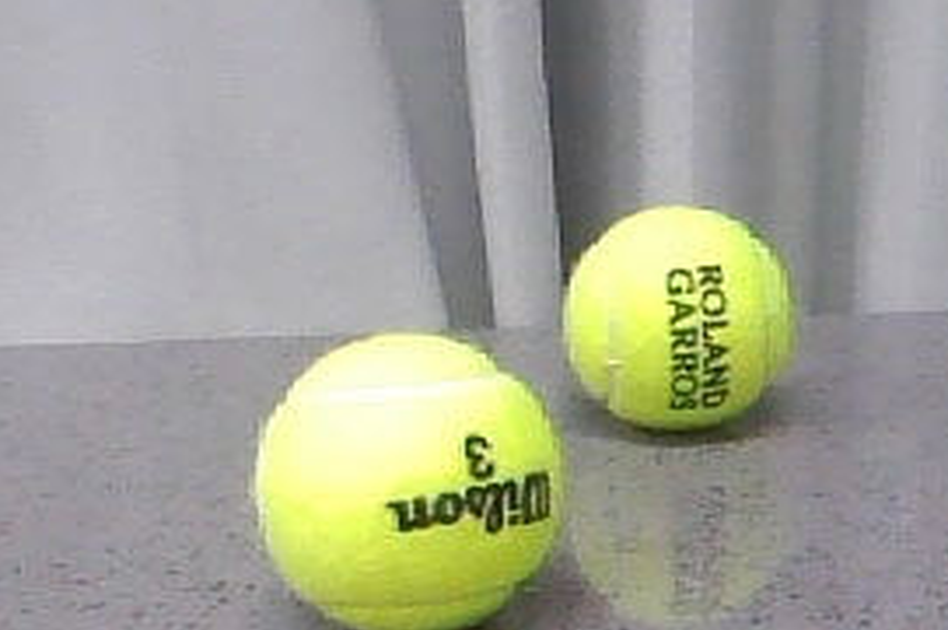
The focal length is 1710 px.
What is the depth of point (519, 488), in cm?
36.9
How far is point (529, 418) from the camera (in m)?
0.379
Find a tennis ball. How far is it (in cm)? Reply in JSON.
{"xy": [407, 456], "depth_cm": 35.7}
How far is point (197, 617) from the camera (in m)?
0.413
